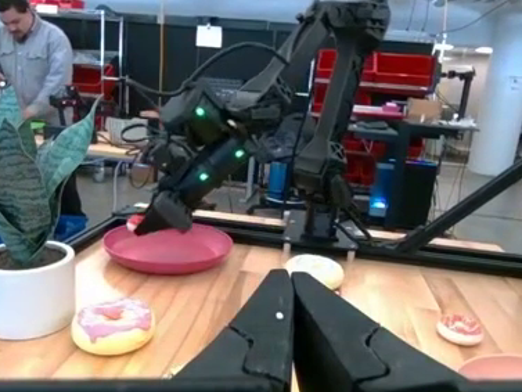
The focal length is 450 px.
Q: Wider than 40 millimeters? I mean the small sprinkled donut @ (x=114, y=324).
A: Yes.
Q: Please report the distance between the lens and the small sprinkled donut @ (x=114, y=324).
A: 440 millimeters.
